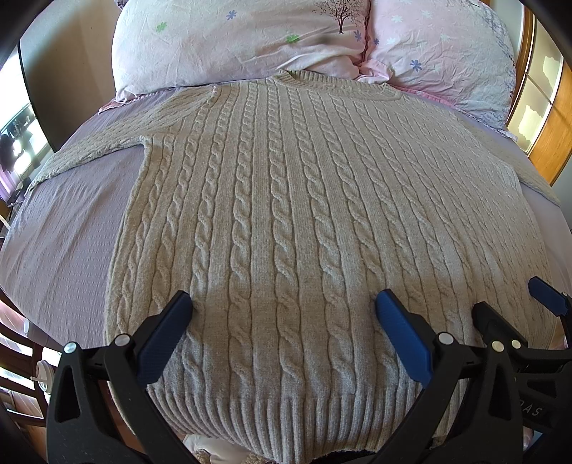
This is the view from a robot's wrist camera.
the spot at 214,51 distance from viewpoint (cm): 26
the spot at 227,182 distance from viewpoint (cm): 16
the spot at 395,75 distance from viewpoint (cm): 31
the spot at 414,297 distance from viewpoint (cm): 11
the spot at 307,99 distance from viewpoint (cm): 26
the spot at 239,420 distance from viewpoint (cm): 8
